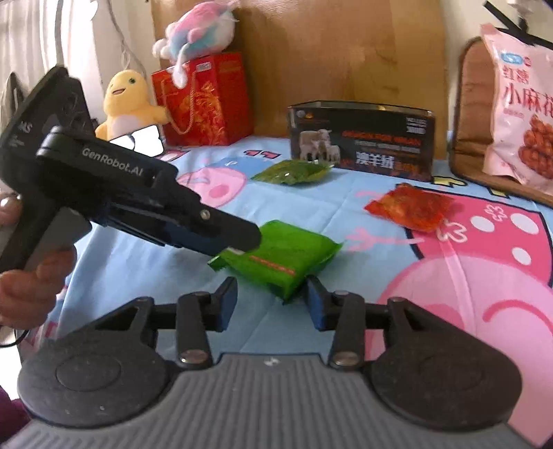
[INFO] excess range of the wooden headboard located at (339, 51) relative to the red packet located at (411, 207) (cm): 16.3
[INFO] distant one of the point at (150, 122), the single dark box located at (363, 139): point at (150, 122)
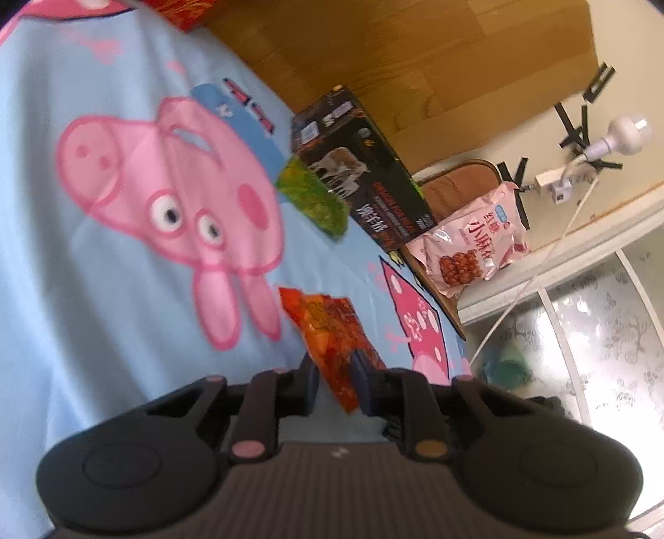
[INFO] excess range of the pink snack bag located at (473, 245) relative to the green snack packet located at (313, 199) (cm): 25.1
[INFO] distant one of the black box located at (365, 187), the blue cartoon bedsheet located at (83, 290): black box
